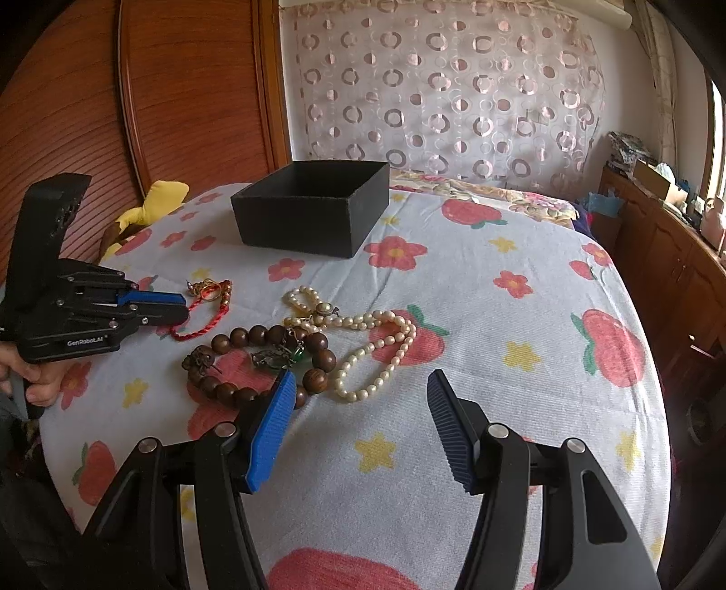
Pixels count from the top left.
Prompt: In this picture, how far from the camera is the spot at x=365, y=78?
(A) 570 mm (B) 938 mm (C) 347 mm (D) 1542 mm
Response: D

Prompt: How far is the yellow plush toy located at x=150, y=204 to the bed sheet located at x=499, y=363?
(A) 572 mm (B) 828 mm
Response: B

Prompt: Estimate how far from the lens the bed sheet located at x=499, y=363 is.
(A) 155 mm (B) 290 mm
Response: A

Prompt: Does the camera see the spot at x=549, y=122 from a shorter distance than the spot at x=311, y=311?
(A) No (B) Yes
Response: A

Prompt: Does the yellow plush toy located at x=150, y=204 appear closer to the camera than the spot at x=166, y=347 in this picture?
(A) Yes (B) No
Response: B

